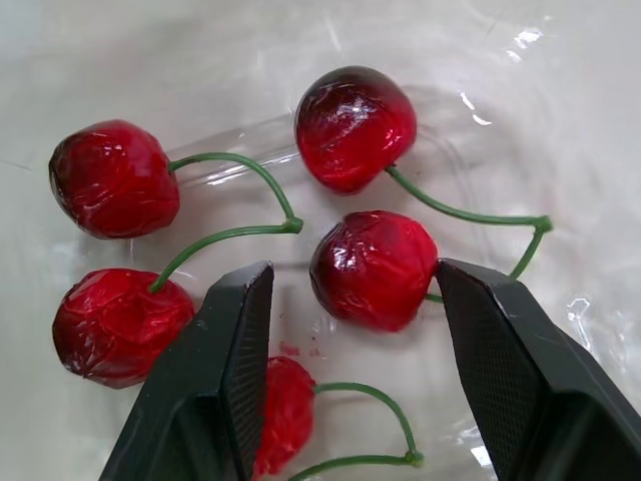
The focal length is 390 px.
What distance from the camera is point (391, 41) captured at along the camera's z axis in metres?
0.117

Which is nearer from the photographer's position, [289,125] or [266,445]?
[266,445]

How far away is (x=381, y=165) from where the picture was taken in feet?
0.322

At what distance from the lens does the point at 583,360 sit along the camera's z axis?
6.2 cm

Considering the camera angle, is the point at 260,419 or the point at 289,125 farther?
the point at 289,125

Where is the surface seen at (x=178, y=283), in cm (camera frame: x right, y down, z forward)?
(-4.1, 1.2, 11.3)

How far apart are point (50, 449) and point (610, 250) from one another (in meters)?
0.169

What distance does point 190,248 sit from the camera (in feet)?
0.365

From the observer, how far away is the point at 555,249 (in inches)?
4.32

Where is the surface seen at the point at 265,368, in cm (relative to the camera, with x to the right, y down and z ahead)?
(-1.4, 3.2, 9.9)

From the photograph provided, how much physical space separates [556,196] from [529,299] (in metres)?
0.052

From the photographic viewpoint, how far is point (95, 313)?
91 millimetres

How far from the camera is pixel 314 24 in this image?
0.390 ft

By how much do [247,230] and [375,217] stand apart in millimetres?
36

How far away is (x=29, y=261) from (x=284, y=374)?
0.085 metres

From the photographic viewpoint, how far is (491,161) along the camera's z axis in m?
0.113

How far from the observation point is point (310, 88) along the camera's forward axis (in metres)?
0.101

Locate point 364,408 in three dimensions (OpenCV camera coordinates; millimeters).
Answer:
(12, 47, 109)

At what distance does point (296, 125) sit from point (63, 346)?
0.078 meters

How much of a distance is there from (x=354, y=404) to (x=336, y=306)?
0.111ft
